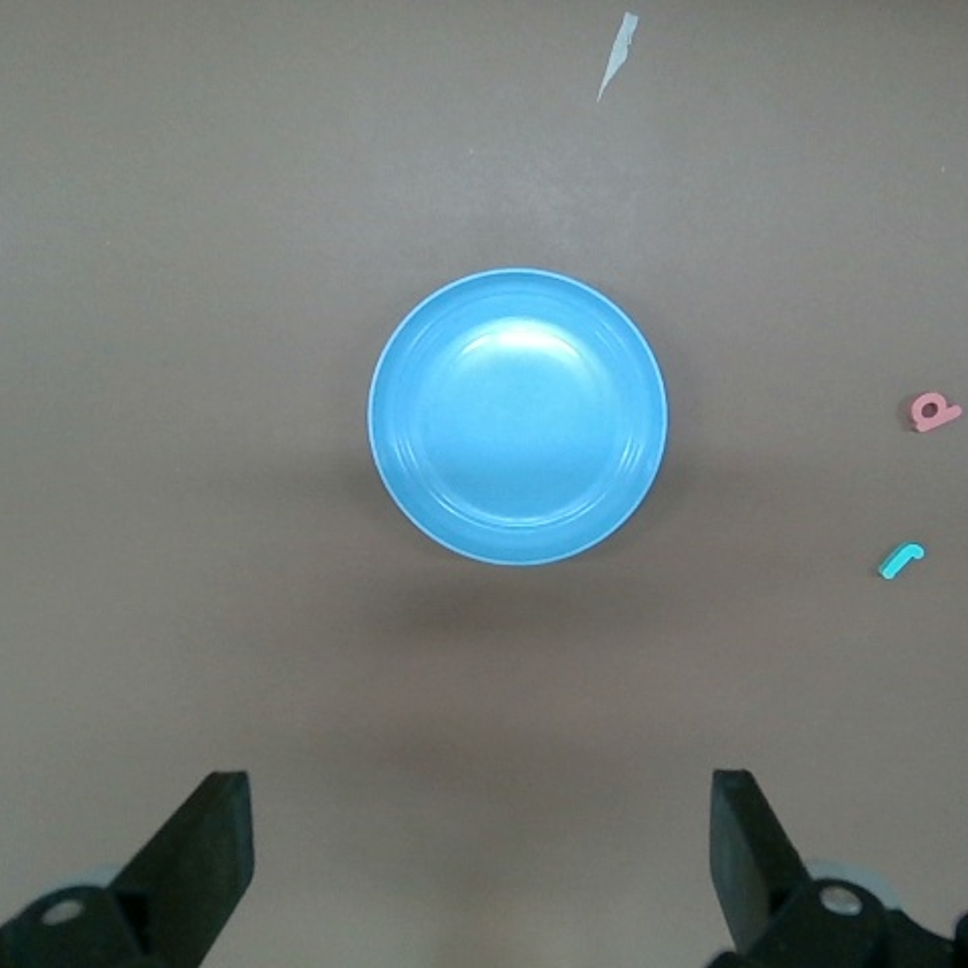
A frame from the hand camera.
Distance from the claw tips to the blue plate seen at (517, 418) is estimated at 39.1 cm.
